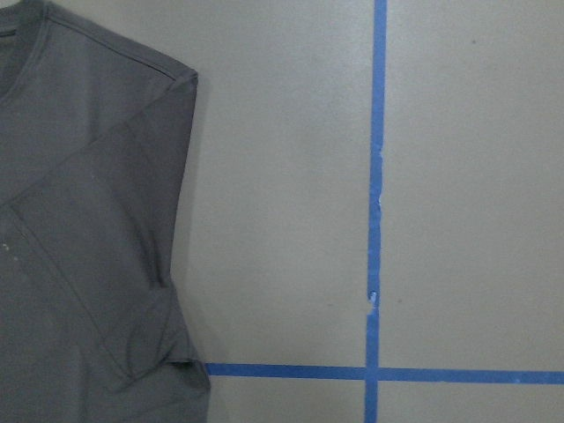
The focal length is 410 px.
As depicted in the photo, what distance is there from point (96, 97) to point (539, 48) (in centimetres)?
36.2

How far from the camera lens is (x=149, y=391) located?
321 millimetres

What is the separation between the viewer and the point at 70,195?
333 millimetres

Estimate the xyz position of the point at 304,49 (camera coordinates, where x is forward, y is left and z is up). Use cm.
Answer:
(33.3, -1.7, 13.1)

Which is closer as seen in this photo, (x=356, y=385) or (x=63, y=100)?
(x=356, y=385)

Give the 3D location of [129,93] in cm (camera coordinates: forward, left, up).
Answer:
(33.3, 12.5, 9.5)

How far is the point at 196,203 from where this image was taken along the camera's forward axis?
329 mm

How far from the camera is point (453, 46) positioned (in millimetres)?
328

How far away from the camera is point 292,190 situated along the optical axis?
0.327 meters

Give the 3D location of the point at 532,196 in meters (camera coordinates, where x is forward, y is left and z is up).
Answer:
(0.320, -0.196, 0.011)

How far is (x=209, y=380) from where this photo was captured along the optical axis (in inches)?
12.58

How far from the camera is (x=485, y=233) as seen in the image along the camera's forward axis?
0.320 metres

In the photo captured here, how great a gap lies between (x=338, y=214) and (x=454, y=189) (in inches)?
3.67

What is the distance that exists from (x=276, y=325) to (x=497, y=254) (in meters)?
0.182

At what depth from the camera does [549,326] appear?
0.315 m

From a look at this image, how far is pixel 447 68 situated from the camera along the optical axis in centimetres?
32.8

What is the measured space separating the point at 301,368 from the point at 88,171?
23.4 centimetres

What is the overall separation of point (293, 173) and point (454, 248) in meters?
0.140

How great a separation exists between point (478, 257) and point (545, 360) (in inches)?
3.71
